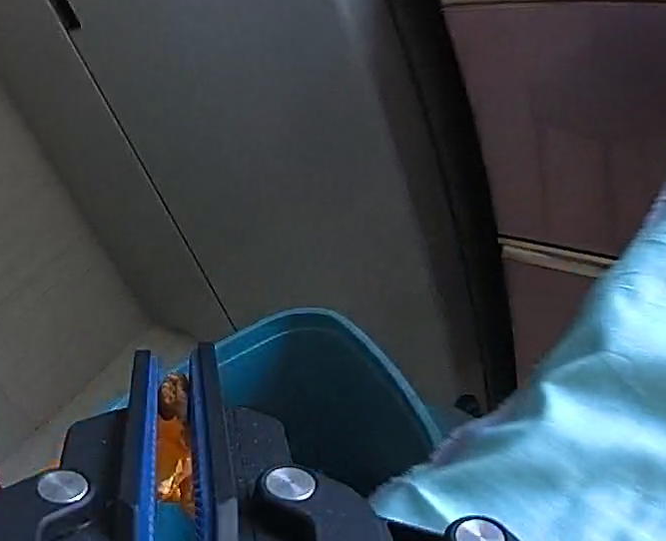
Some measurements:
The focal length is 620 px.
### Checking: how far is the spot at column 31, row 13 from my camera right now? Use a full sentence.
In camera coordinates, the spot at column 31, row 13 has a depth of 79.6 centimetres.

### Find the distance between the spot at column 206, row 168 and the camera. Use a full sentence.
The camera sees the spot at column 206, row 168 at a depth of 83.0 centimetres.

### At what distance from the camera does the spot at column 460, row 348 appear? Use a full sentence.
The z-distance from the camera to the spot at column 460, row 348 is 81.1 centimetres.

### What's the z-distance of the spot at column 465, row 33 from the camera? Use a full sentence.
The spot at column 465, row 33 appears at a camera distance of 56.1 centimetres.

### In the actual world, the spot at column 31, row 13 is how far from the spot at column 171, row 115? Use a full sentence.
distance from the spot at column 31, row 13 to the spot at column 171, row 115 is roughly 29.8 centimetres

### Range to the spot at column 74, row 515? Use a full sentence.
The camera is separated from the spot at column 74, row 515 by 6.8 centimetres.

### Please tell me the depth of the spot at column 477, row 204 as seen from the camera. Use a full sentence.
From where the picture was taken, the spot at column 477, row 204 is about 73.5 centimetres away.

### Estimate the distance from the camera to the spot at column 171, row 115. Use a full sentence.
From the lens, the spot at column 171, row 115 is about 78.9 centimetres away.

